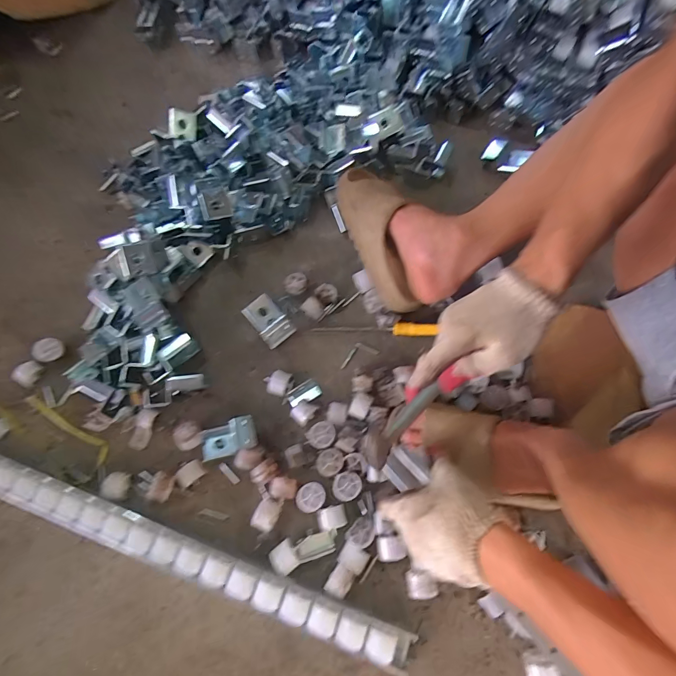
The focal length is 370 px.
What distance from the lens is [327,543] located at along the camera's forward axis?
19.61 inches

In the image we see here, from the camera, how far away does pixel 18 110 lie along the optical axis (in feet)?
2.65

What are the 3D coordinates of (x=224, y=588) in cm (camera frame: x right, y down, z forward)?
(-14.0, 30.7, 45.5)

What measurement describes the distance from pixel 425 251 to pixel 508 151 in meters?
0.33

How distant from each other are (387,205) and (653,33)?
1.472 ft

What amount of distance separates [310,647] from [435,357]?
407 millimetres

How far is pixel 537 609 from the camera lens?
291mm

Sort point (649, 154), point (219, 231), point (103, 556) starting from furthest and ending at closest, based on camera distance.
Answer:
point (219, 231)
point (103, 556)
point (649, 154)

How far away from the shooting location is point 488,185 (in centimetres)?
67.2

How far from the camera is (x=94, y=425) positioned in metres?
0.55

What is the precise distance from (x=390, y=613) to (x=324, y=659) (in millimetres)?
97

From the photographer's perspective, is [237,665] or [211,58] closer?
[237,665]

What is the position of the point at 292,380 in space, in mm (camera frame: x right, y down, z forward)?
(-70, 64, 569)

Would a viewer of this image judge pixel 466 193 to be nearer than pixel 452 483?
No

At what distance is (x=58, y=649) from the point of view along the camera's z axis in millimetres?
462

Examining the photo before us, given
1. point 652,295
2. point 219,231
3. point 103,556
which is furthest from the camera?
point 219,231

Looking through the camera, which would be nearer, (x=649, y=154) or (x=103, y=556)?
(x=649, y=154)

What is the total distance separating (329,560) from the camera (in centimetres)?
50.1

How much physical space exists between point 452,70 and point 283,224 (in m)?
0.41

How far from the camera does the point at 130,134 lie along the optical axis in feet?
2.71

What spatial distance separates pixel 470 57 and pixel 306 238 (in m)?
0.43

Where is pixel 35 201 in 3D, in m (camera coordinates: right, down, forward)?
(-0.584, -0.264, 0.718)

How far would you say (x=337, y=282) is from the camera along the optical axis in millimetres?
649
